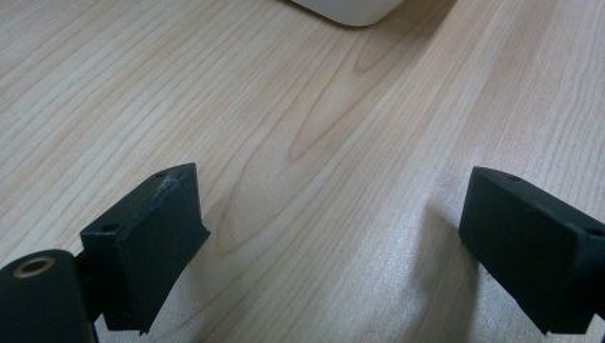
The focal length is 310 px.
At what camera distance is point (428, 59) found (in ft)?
0.435

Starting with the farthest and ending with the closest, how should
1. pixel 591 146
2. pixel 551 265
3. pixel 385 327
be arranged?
pixel 591 146, pixel 385 327, pixel 551 265

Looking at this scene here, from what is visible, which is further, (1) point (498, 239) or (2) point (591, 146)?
(2) point (591, 146)

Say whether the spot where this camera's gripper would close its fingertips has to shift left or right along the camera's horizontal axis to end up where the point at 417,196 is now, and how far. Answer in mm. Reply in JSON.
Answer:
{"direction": "right", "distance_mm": 29}

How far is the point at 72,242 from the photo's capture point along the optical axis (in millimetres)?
97

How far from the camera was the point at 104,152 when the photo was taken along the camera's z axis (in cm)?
11.1

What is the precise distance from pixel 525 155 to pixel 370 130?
5.7 centimetres

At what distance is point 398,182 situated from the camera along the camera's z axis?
107 millimetres

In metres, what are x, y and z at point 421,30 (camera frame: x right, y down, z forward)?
(0.054, -0.064, 0.140)

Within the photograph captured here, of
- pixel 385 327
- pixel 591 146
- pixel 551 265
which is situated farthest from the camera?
pixel 591 146

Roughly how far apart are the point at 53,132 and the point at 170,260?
0.083m

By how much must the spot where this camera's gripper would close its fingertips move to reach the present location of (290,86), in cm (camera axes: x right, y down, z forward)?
(-1.5, -4.2, 1.2)

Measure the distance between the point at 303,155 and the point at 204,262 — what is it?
48 millimetres

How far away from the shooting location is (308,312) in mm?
89

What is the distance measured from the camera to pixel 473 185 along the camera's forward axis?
3.26 inches

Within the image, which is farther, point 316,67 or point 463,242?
point 316,67

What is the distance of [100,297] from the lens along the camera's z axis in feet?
0.198

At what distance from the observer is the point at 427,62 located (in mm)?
132

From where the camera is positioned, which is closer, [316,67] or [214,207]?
[214,207]

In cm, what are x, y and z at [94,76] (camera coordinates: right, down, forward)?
(-8.6, -3.9, 12.7)

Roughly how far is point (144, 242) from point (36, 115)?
96 mm

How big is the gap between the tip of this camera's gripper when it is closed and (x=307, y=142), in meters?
0.020

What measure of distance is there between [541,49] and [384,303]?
131 millimetres

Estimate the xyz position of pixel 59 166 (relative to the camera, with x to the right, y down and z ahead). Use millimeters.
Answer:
(-86, -2, 108)

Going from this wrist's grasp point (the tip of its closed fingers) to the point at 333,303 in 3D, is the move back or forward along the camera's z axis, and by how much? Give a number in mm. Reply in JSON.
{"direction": "back", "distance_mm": 24}

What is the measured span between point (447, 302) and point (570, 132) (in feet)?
0.274

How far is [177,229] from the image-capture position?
2.94 inches
